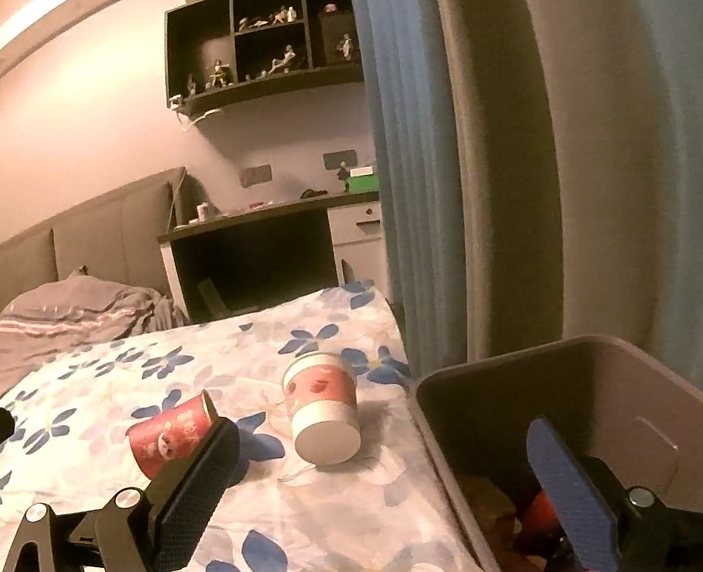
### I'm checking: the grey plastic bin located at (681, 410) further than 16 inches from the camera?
no

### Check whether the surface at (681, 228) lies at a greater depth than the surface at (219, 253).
no

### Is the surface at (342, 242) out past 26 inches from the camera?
yes

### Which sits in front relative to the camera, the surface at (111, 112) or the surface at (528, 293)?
the surface at (528, 293)

